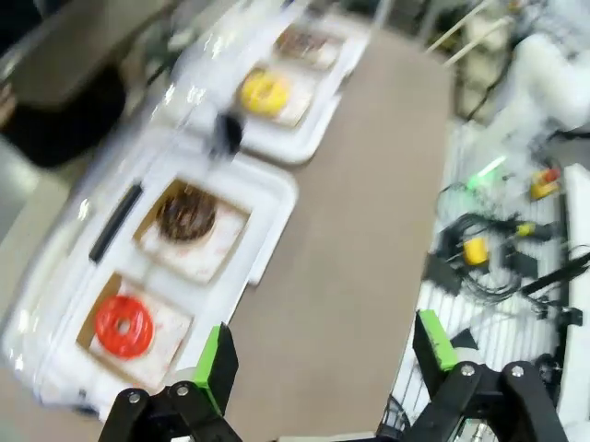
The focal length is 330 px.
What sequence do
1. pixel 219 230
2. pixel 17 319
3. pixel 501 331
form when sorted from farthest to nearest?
1. pixel 501 331
2. pixel 219 230
3. pixel 17 319

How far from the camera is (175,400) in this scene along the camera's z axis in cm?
9.0

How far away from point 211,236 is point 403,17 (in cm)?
298.6

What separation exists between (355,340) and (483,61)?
77.42 inches

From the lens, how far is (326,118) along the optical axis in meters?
0.607

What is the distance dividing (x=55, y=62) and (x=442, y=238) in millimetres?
849

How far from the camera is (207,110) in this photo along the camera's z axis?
599mm

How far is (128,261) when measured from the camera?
471 millimetres

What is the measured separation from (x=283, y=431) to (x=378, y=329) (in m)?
0.209

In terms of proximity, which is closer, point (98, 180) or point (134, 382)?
point (98, 180)

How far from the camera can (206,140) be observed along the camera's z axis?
0.563 m

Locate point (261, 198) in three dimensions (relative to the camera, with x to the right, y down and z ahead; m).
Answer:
(-0.054, -0.045, 0.545)

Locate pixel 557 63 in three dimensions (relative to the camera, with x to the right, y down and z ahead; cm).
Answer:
(55.4, -34.3, 48.2)

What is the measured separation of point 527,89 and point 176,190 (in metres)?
0.790

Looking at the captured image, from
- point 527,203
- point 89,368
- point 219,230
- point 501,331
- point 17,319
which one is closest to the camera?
point 17,319

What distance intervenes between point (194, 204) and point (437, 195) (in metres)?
0.442

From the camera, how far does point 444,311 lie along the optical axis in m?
0.664

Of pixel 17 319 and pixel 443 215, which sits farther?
pixel 443 215

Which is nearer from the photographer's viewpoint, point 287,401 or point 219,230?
point 287,401

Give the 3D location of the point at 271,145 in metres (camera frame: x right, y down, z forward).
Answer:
(-0.040, -0.138, 0.567)

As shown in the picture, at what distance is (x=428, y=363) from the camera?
112 mm

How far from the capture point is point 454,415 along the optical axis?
71 millimetres

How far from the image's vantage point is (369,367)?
45.8 centimetres
